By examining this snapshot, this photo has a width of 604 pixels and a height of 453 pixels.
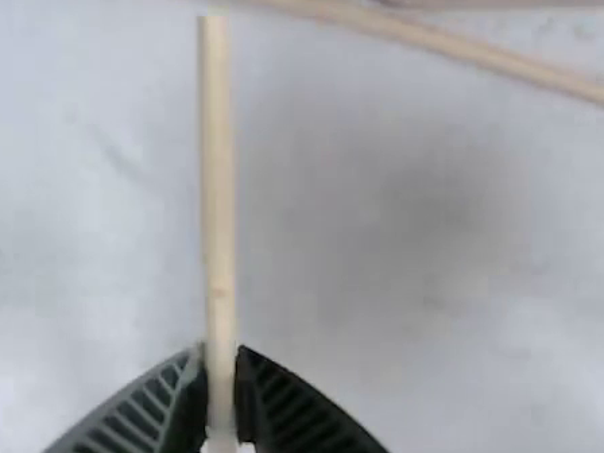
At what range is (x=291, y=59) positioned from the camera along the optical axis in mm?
184

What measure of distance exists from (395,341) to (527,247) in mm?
52

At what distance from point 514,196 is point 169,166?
10.9cm

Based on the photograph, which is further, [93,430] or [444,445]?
[444,445]

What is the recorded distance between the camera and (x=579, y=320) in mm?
212

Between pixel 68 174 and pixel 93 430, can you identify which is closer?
pixel 93 430

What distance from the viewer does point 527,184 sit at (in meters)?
0.198

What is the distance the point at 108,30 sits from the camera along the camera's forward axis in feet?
0.589

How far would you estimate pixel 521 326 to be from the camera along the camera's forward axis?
211 mm

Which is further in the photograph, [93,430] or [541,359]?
[541,359]

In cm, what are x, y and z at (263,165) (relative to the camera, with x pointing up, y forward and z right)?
(1.9, 19.2, -1.2)

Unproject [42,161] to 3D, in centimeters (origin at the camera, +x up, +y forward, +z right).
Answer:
(2.1, 18.9, -8.2)

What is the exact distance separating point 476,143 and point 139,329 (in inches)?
4.93

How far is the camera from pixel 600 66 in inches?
7.47

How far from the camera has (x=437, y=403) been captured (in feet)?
0.714

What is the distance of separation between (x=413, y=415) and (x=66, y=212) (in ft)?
0.456

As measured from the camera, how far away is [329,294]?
204mm

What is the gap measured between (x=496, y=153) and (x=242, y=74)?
0.268ft

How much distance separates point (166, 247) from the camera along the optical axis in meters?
0.197

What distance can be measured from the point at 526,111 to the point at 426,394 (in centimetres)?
10.0

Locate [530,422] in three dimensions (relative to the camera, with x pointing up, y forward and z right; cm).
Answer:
(-7.0, 22.1, 8.1)
